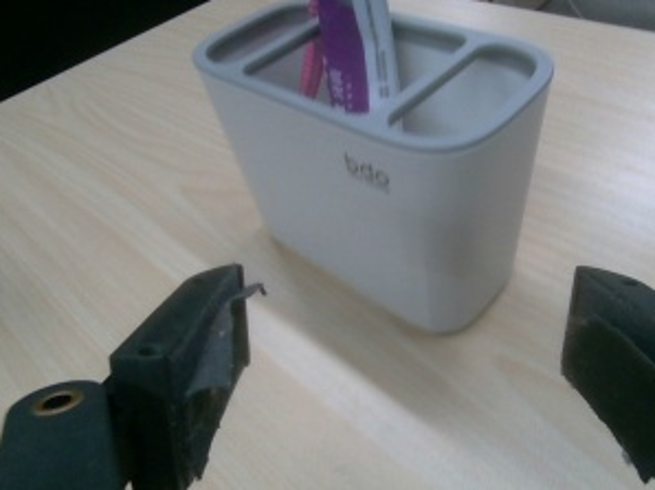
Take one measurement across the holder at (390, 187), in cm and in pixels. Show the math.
Actual size ≈ 14.0 cm
Edges: (227, 134), (524, 195)
Size in the image = √((524 - 227)² + (195 - 134)²) = 303 px
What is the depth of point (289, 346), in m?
0.24
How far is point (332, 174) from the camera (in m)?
0.19
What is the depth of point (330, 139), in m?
0.17
